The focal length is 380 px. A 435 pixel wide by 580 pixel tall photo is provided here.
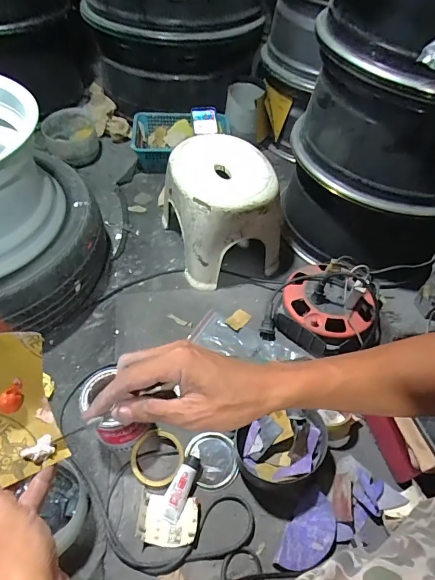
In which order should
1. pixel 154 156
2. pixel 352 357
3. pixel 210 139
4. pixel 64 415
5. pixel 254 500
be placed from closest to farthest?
pixel 352 357 < pixel 254 500 < pixel 64 415 < pixel 210 139 < pixel 154 156

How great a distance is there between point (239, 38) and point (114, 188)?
23.59 inches

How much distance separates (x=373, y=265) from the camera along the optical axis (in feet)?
3.137

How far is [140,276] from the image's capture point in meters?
0.970

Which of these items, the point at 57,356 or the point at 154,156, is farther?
the point at 154,156

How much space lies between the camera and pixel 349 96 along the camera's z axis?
2.494 ft

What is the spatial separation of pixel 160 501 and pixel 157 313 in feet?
1.334

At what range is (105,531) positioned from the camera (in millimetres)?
603

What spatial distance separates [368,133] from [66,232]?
0.648 meters

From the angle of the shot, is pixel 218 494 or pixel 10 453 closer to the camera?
pixel 10 453

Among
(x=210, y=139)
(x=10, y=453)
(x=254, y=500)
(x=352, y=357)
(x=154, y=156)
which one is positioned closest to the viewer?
(x=10, y=453)

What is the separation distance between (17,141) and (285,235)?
0.638 metres

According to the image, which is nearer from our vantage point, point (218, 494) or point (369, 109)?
point (218, 494)

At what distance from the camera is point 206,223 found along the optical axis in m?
0.827

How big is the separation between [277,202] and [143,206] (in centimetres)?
45.5

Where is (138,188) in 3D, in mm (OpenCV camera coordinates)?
(-238, -303, 1191)

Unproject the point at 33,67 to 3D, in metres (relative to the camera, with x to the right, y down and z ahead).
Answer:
(-0.598, -0.717, 1.321)

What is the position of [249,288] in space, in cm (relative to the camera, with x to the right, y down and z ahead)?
(8.0, -0.1, 95.2)

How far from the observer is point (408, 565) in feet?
0.927

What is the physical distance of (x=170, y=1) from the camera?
1.184 meters

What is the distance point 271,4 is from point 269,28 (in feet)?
0.228

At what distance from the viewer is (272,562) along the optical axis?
58.1 cm

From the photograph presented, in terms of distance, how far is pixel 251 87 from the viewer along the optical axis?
1.321 metres
